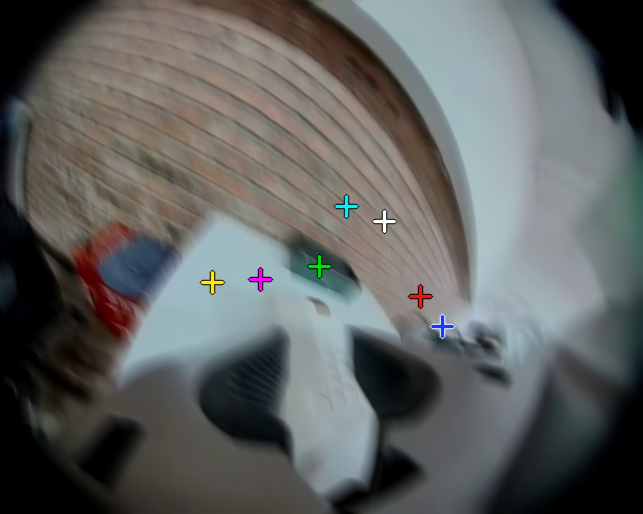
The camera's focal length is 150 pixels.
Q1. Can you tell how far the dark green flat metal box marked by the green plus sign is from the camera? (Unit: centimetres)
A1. 43.5cm

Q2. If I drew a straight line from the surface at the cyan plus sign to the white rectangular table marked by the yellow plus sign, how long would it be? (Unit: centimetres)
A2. 46.4cm

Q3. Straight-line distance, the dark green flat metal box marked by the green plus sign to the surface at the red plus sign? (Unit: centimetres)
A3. 120.6cm

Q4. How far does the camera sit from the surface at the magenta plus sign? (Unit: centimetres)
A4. 33.1cm

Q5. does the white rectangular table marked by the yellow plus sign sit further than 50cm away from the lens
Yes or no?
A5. no

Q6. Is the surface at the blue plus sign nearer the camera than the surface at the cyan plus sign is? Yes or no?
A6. no

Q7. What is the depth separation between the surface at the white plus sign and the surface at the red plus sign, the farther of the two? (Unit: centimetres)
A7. 57.7cm

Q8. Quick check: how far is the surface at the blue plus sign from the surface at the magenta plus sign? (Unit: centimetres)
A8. 308.6cm

